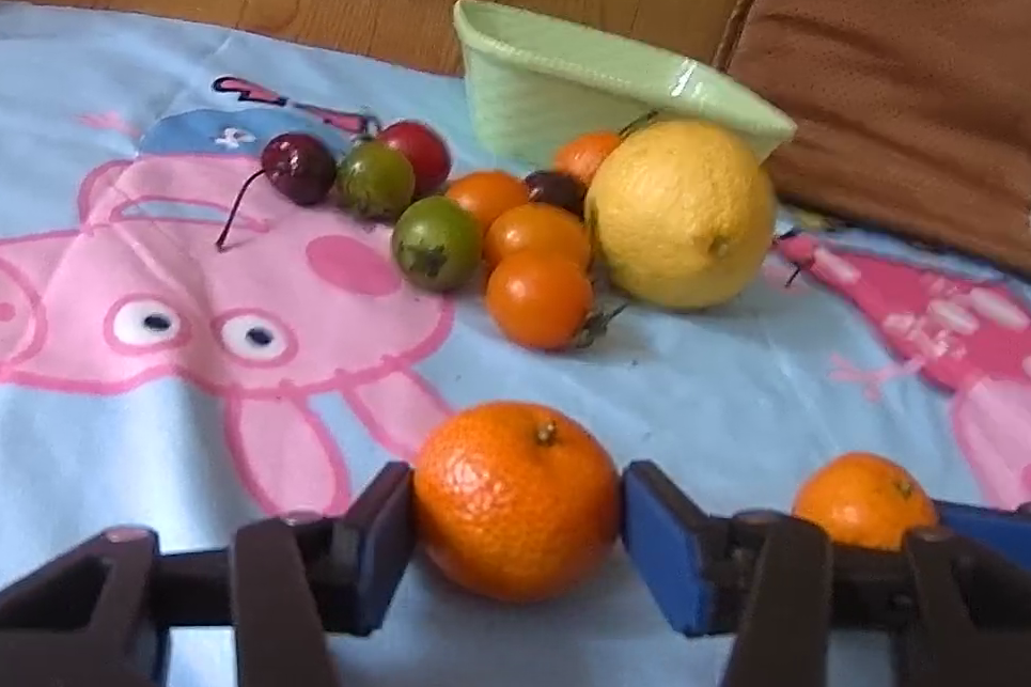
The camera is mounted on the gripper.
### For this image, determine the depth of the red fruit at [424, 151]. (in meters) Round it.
0.30 meters

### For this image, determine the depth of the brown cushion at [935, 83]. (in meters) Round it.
0.58 meters

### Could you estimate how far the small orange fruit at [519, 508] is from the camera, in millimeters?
135 millimeters

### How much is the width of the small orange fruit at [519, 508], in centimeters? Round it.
4 centimeters

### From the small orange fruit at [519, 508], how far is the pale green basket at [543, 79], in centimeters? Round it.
25 centimeters

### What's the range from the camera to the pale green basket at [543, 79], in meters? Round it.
0.34 meters

